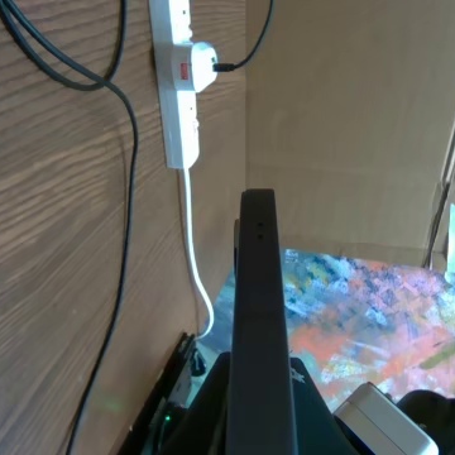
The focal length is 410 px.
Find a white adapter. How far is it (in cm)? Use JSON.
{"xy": [185, 57], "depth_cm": 43.8}
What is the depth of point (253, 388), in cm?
7.0
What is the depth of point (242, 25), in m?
0.760
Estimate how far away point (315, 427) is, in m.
0.061
